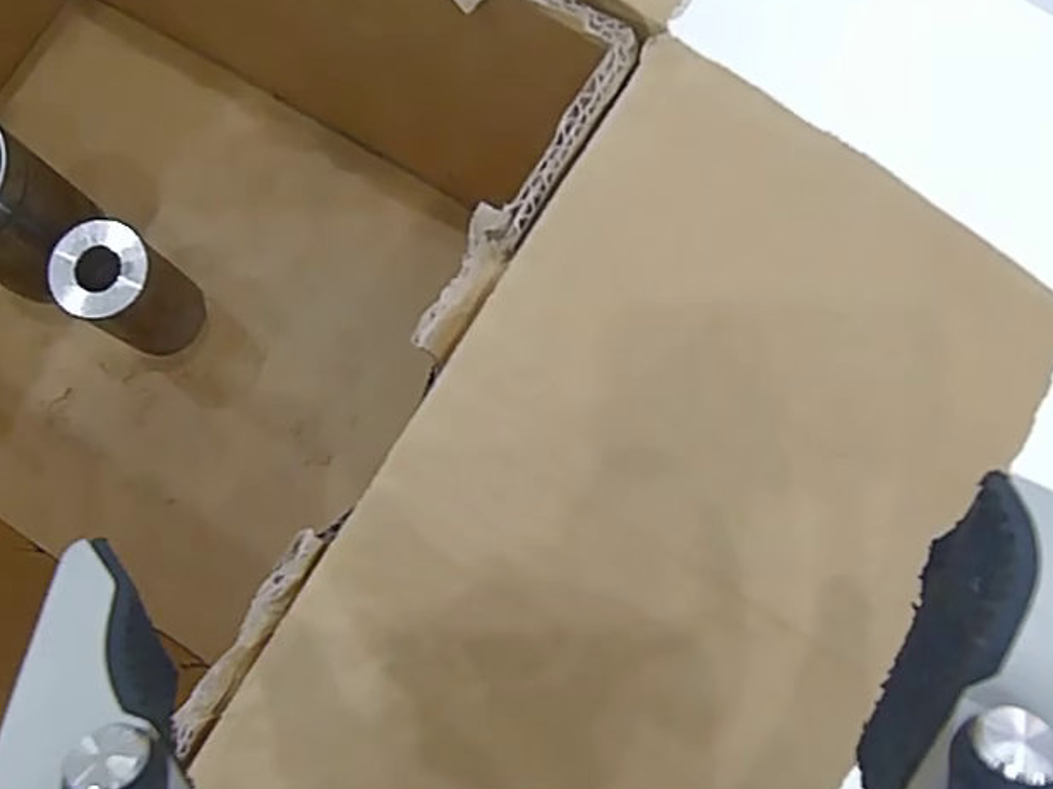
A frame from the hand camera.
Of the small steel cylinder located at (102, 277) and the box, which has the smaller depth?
the box
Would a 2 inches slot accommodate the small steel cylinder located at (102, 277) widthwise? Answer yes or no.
yes
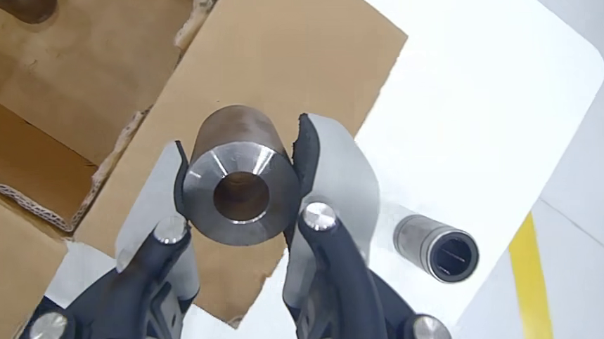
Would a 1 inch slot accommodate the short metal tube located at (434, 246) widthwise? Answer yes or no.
no
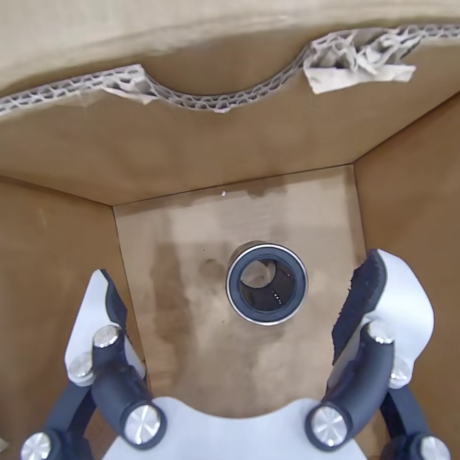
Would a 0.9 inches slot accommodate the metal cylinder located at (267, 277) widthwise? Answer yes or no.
no
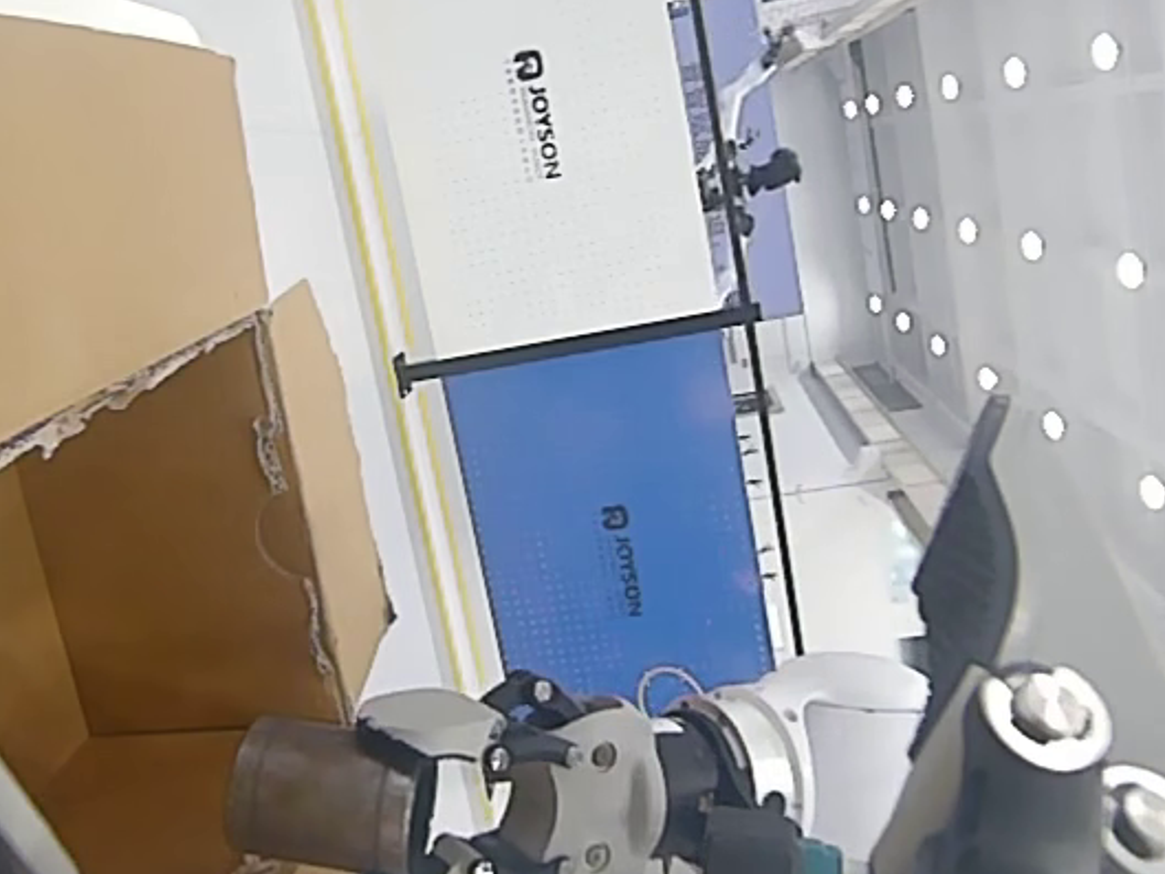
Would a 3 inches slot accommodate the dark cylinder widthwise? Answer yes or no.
yes
